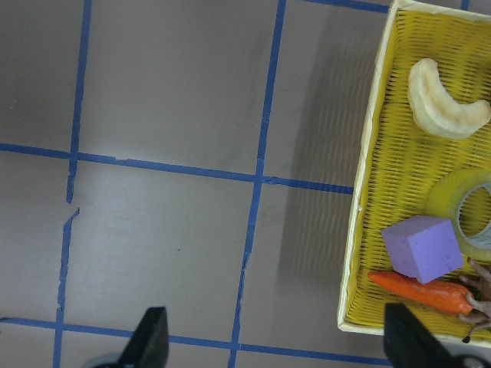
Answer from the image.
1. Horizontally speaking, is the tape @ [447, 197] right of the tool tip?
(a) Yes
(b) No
(a) Yes
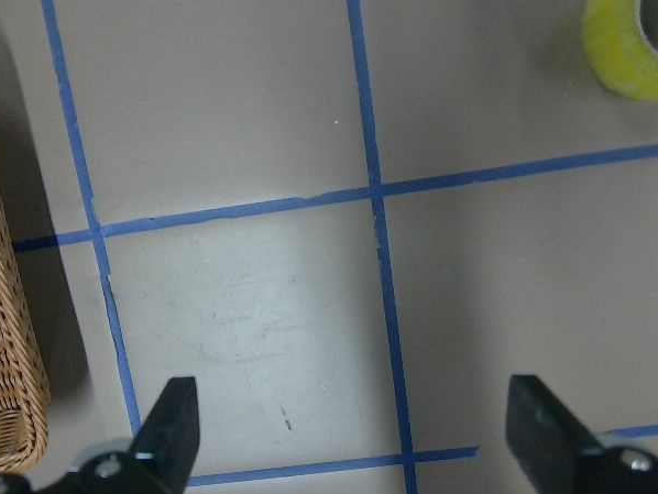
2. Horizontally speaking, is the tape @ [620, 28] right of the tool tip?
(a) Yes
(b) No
(a) Yes
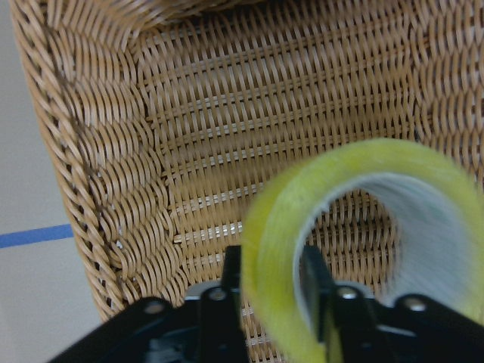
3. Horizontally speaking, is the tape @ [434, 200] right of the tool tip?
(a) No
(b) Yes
(b) Yes
